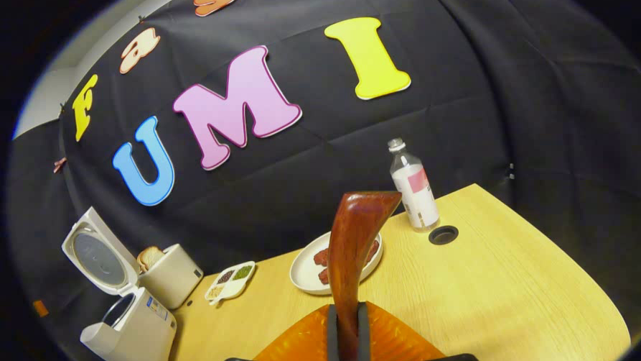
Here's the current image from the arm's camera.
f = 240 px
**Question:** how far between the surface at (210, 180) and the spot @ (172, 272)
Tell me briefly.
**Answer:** 36.0 cm or so.

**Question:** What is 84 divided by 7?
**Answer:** 84 divided by 7 is 12.

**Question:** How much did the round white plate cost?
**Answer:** I can't tell the plate's price from the photo.

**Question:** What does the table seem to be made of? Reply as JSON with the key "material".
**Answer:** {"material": "wood"}

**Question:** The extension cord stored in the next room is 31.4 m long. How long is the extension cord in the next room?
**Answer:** 31.4 m

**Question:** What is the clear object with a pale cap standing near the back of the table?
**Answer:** A bottle

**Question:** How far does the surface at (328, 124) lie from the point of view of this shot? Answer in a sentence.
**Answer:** That's 60.4 cm.

